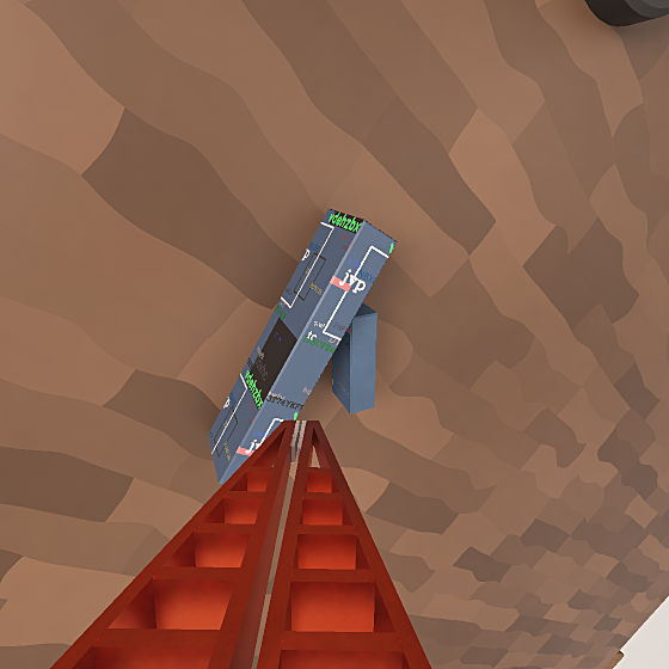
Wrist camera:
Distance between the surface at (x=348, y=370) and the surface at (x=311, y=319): 1.9 inches
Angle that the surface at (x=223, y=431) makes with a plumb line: 0 degrees
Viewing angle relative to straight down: 34 degrees
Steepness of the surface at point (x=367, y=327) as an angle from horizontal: 0 degrees
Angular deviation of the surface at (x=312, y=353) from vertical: 90 degrees
